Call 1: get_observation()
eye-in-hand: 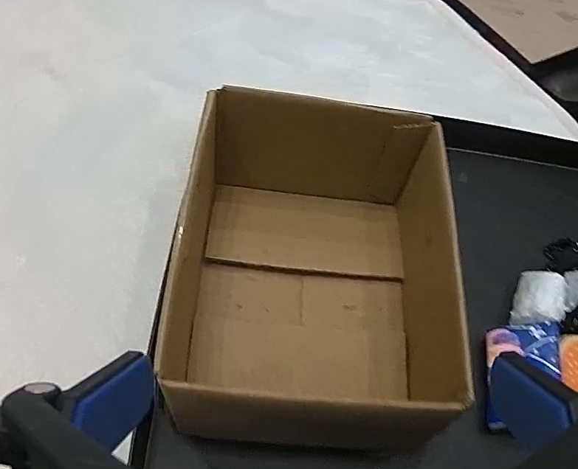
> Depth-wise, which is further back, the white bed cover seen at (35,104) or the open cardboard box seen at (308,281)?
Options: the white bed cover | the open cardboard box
the white bed cover
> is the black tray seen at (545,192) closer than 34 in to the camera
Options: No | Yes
Yes
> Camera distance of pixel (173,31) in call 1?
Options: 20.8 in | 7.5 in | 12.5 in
20.8 in
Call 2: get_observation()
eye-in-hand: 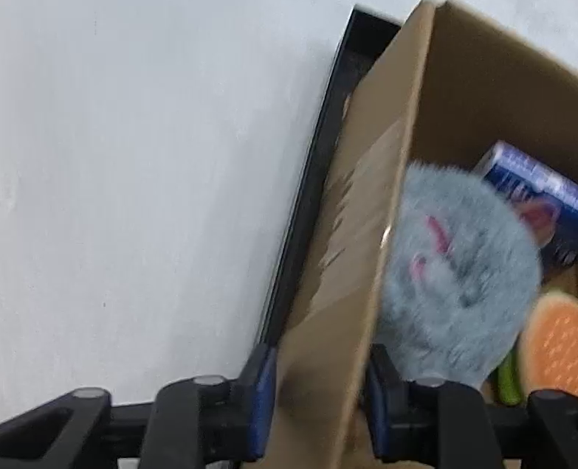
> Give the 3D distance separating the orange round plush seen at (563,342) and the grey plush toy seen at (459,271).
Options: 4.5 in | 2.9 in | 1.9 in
2.9 in
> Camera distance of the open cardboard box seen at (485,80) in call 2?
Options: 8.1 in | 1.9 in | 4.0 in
8.1 in
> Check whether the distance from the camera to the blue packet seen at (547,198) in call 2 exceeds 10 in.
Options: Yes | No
No
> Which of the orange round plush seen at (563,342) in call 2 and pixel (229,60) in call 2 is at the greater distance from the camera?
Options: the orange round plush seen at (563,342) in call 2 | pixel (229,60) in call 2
pixel (229,60) in call 2
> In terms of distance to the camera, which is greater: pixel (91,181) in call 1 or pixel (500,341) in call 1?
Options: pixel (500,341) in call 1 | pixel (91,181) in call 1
pixel (91,181) in call 1
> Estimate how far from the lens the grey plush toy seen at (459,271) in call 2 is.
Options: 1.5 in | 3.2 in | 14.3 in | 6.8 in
6.8 in
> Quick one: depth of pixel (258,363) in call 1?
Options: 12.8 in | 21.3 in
12.8 in
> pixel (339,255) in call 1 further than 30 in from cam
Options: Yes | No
No
